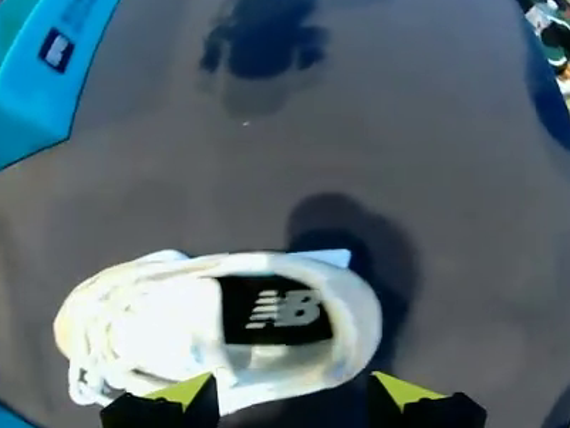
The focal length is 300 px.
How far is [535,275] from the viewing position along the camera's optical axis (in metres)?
0.218

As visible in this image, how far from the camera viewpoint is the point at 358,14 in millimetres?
293

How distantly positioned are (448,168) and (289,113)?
157 mm

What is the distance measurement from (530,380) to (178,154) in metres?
0.431

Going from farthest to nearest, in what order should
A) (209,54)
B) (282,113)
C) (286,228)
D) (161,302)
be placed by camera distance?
(209,54) → (282,113) → (286,228) → (161,302)

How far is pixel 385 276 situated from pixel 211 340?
151mm

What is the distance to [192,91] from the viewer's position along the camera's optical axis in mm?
294

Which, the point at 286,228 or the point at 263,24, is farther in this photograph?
the point at 263,24

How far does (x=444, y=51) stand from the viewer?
10.75 inches

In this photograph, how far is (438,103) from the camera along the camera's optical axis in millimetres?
262

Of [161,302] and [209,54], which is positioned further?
[209,54]

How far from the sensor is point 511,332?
0.212 meters

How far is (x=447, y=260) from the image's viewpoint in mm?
233

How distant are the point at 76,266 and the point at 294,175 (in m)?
0.258

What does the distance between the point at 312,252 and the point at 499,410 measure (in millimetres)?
255

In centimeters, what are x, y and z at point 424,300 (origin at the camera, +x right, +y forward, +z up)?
(11.9, 23.0, -7.1)

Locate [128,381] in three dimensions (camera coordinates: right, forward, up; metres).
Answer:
(-0.110, 0.162, -0.110)

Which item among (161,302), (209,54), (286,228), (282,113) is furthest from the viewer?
(209,54)

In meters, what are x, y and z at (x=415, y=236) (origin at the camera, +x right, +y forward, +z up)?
(0.112, 0.241, -0.017)

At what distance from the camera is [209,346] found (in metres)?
0.160

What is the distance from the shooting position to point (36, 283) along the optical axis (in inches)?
11.06

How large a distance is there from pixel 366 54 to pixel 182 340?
0.309 meters

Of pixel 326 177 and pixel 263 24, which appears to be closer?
pixel 326 177
